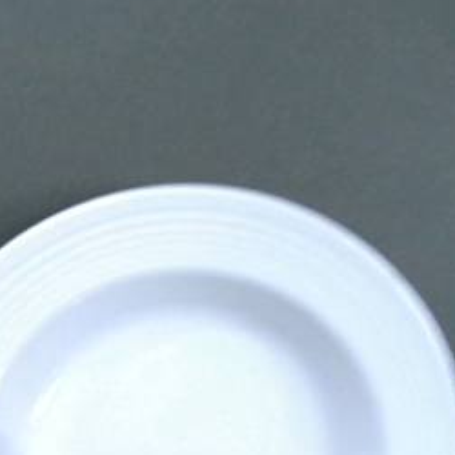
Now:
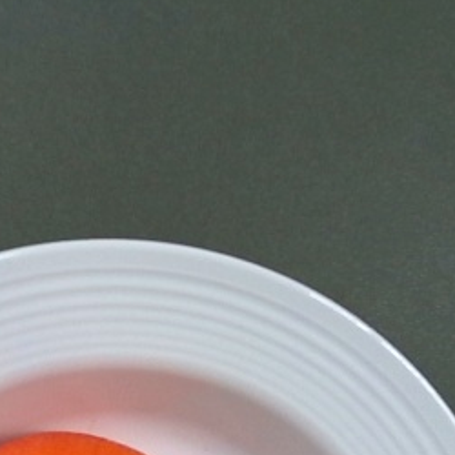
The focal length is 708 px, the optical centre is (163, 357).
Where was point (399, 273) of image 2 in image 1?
[425, 225]
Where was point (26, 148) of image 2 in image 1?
[159, 99]
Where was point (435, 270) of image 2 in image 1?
[454, 226]
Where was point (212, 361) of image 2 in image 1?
[275, 278]
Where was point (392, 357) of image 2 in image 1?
[403, 291]
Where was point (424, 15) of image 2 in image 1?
out of view
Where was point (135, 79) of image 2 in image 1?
[247, 52]
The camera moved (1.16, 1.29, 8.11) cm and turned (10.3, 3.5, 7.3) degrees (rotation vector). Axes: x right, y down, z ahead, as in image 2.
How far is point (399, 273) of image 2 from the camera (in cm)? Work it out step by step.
Match in image 1: (425, 225)
Lens distortion: small
Corrected for the turn = (425, 225) rotated by (-10.3, -3.5, -7.3) degrees = (362, 327)
Parallax in y = 327 - 273 = 54 px
Pixels from centre = 327 - 357 = -30 px
Depth = (focal length * move down - pixels from centre * move ahead) / parallax = (708 * 1.29 - (-30) * 8.11) / 54 = (913.32 - (-243.3)) / 54 = 1156.62 / 54 = 21.4 cm
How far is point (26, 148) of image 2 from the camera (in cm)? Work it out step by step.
Match in image 1: (159, 99)
Lens distortion: small
Corrected for the turn = (159, 99) rotated by (-10.3, -3.5, -7.3) degrees = (93, 240)
Parallax in y = 240 - 148 = 92 px
Pixels from centre = 240 - 357 = -117 px
Depth = (focal length * move down - pixels from centre * move ahead) / parallax = (708 * 1.29 - (-117) * 8.11) / 92 = (913.32 - (-948.87)) / 92 = 1862.19 / 92 = 20.2 cm
